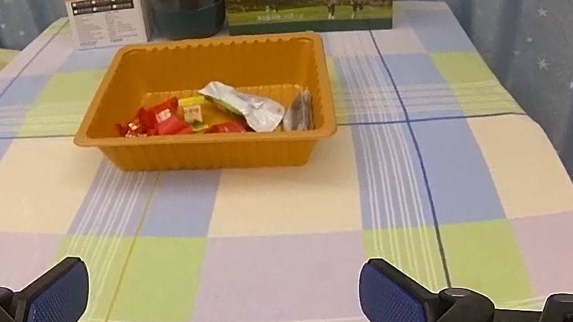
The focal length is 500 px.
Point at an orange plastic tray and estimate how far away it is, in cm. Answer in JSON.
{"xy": [279, 65], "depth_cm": 64.8}
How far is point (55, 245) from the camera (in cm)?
48.1
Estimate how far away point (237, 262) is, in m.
0.442
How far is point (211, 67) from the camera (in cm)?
66.0
